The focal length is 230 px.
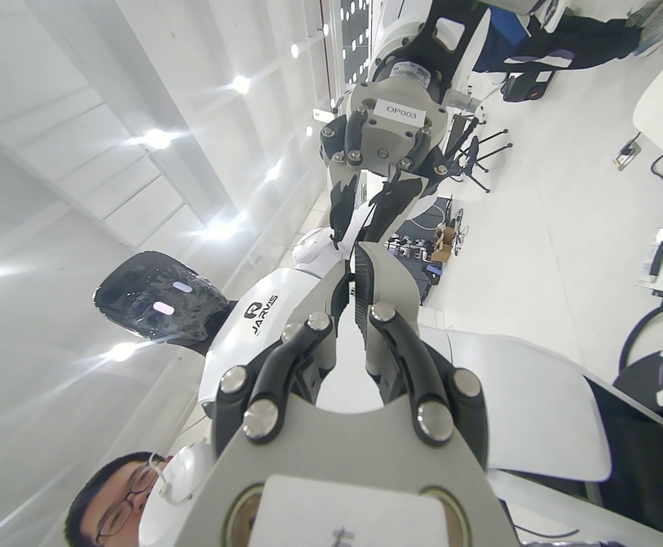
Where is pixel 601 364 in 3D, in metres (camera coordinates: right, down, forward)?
(1.226, 0.537, 1.132)

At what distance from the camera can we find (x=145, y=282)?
1.489 feet

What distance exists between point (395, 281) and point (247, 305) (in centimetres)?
39.2

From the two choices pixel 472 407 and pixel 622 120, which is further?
pixel 622 120

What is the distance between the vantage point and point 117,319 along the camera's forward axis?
427 mm

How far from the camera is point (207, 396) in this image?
1.207 ft

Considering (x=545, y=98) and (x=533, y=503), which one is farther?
(x=545, y=98)

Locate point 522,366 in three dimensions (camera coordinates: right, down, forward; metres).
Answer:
(0.264, 0.172, 0.356)

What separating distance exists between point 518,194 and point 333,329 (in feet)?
9.492

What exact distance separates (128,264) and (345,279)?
55.1 centimetres

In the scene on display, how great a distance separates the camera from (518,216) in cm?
224.2

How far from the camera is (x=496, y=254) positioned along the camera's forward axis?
8.373ft

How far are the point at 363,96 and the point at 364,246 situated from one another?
4.73 inches

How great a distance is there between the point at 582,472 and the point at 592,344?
4.412 ft

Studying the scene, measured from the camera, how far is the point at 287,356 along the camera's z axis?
0.072 metres

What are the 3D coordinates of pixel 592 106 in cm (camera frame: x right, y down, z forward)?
(162.2, -100.4, 155.4)

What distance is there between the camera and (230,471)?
5.1 cm

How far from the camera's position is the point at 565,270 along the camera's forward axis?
150.8 centimetres

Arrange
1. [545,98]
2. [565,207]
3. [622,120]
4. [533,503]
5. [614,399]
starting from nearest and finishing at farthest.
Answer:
1. [533,503]
2. [614,399]
3. [622,120]
4. [565,207]
5. [545,98]

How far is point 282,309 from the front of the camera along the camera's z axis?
396 millimetres

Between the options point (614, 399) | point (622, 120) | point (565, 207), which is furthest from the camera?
point (565, 207)

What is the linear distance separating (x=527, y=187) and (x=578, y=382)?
2429 mm
